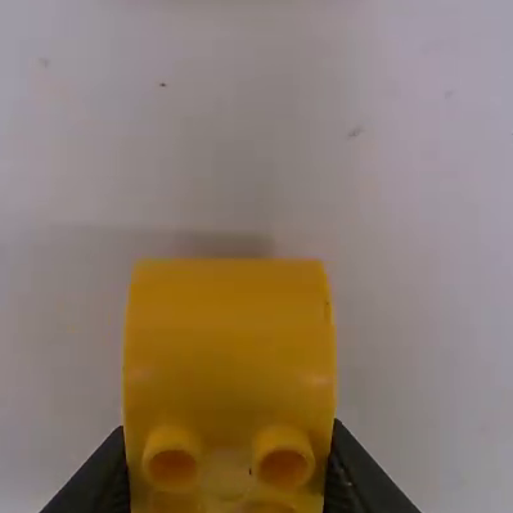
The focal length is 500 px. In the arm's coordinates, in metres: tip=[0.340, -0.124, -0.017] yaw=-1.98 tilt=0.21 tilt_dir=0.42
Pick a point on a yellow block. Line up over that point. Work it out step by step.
Yellow block: at (230, 329)
Going straight down, the gripper lands at: (227, 450)
Error right in the picture ≈ 0.002 m
Error up in the picture ≈ 0.030 m
Picture right, in the arm's axes = (cos(yaw), sin(yaw)) = (cos(-1.98), sin(-1.98)) = (-0.398, -0.917)
Picture up, in the arm's axes = (-sin(yaw), cos(yaw)) = (0.917, -0.398)
Move = error right × picture right + error up × picture up = 0.002 × (-0.398, -0.917) + 0.030 × (0.917, -0.398) = (0.027, -0.014) m
Target = tip + move = (0.340, -0.124) + (0.027, -0.014) = (0.367, -0.138) m
Length of the move = √(0.027² + (-0.014)²) = 0.030 m
Lined up already (within 0.02 m)? 0.030 ≥ 0.02, so no
